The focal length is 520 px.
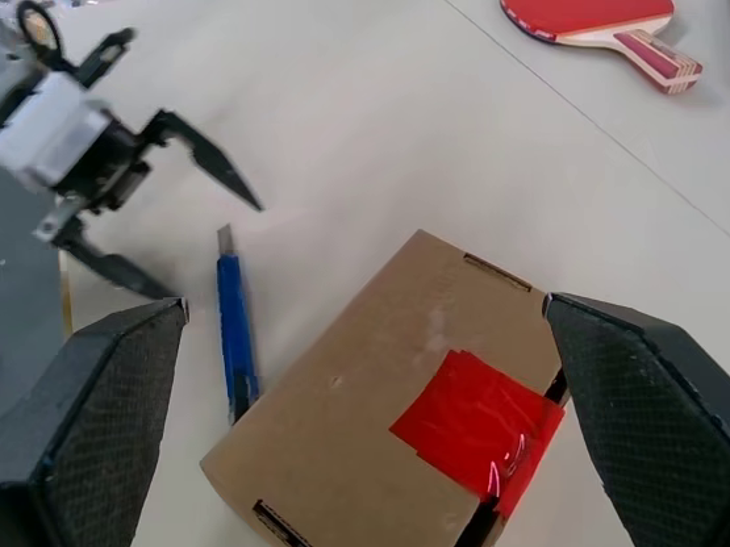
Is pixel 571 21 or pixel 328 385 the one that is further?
pixel 571 21

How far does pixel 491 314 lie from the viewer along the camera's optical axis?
0.220 meters

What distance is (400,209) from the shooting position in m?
0.342

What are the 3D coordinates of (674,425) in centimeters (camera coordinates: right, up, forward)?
(3.9, -1.9, 6.7)

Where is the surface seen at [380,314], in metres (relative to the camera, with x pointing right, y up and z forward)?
(0.007, -0.018, 0.221)

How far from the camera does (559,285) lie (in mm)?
303

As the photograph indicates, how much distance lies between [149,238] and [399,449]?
0.731 ft

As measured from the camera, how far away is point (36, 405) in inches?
2.34

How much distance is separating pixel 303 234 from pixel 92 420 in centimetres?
27.0

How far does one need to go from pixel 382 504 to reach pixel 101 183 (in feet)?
0.688

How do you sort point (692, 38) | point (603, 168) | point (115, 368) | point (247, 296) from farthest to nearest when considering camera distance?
point (692, 38), point (603, 168), point (247, 296), point (115, 368)

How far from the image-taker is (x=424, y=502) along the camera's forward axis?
0.567 feet

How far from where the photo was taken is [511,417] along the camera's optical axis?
19.1cm

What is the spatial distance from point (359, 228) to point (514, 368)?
15.7 centimetres

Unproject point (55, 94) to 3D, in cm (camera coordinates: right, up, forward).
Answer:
(-14.1, 8.2, 23.0)

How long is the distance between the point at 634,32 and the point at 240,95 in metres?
0.345

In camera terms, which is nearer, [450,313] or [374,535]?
[374,535]

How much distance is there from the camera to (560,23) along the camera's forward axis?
0.472m

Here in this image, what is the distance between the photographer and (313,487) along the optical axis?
17.7 cm

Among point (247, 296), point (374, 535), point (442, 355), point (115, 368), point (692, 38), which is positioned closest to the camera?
point (115, 368)

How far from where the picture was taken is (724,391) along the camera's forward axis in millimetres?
65

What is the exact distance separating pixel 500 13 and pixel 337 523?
0.497 metres

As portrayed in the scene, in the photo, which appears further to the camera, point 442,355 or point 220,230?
point 220,230
